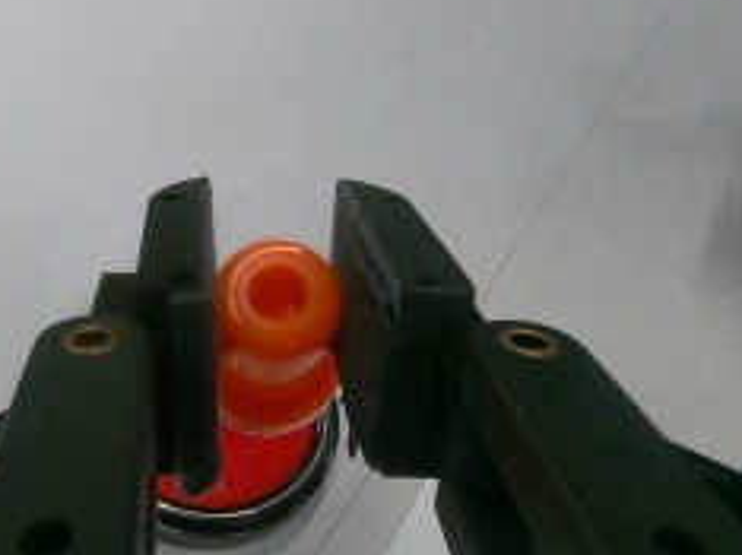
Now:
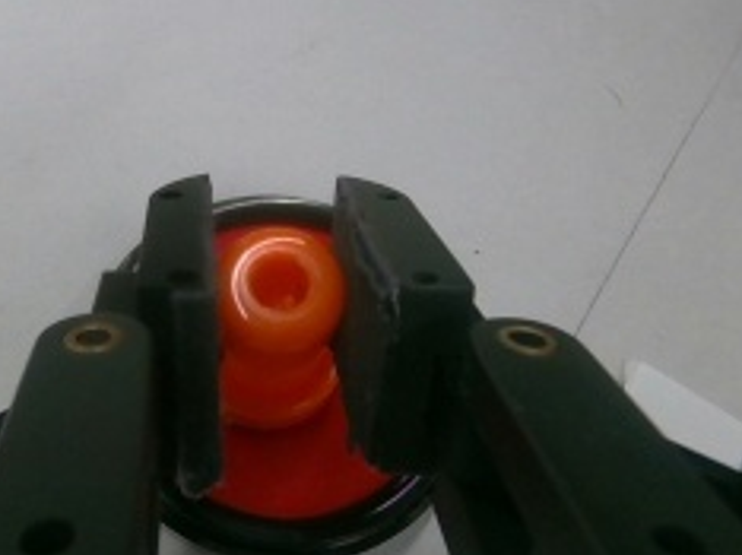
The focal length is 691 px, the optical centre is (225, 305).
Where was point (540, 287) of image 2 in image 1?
hidden
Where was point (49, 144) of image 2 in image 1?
[54, 259]
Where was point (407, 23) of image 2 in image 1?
[311, 183]
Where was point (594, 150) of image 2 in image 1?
hidden
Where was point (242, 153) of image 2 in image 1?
hidden
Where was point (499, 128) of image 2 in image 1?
hidden
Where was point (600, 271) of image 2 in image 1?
hidden
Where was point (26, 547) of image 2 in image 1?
on the gripper
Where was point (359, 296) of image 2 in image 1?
on the gripper
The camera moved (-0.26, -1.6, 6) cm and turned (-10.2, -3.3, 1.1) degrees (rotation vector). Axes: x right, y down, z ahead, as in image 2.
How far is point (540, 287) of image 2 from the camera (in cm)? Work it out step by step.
Same point in image 1: hidden, so can't triangulate
Depth ≈ 14.5 cm
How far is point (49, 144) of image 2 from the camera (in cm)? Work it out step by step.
Same point in image 1: (54, 259)
Lens distortion: small
Corrected for the turn = (54, 259) rotated by (10.2, 3.3, -1.1) degrees = (90, 137)
Parallax in x = 90 − 49 = 41 px
Pixels from centre = 90 − 225 = -135 px
Depth = (focal length × move right − pixels from centre × move ahead) / parallax = (691 × (-0.26) − (-135) × 6) / 41 = (-179.66 − (-810)) / 41 = 630.34 / 41 = 15.4 cm
